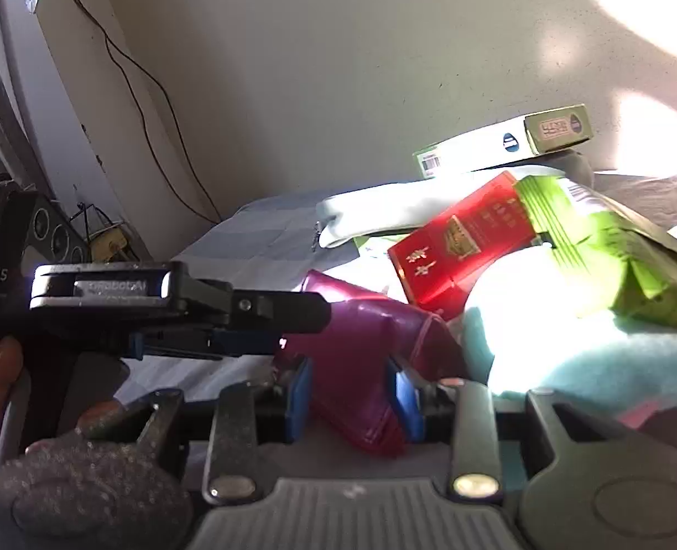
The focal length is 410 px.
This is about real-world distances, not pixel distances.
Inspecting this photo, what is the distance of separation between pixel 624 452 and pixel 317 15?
48.9 cm

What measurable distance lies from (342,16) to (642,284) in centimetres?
42.5

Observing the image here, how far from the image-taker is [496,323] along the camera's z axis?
0.144 metres

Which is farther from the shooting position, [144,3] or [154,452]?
[144,3]

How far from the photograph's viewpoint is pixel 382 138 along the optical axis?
0.469 meters

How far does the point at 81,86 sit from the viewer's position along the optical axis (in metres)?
0.546

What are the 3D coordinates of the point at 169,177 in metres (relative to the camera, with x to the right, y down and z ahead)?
(-0.308, -0.175, 0.692)

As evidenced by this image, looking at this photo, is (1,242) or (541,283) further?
(1,242)

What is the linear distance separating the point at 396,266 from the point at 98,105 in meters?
0.631

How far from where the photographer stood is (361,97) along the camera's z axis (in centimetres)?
44.9

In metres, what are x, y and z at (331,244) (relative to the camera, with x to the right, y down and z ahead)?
(-0.006, -0.025, 0.336)

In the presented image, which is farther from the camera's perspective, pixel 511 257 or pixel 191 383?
pixel 191 383

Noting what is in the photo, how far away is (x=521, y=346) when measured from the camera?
120 millimetres

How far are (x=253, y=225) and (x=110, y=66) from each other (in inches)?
16.52

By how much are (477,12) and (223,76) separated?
1.223 feet

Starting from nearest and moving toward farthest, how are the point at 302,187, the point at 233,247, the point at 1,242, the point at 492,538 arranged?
the point at 492,538
the point at 1,242
the point at 233,247
the point at 302,187

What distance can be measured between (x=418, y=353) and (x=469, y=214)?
89 millimetres

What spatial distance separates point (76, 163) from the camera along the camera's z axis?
0.651 m

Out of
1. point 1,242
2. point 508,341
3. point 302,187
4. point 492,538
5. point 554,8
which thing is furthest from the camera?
point 302,187

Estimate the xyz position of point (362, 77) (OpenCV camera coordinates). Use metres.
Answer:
(0.026, -0.225, 0.433)

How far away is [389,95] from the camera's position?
0.430 meters

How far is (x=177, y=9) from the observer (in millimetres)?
497

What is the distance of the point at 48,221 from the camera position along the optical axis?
0.185m
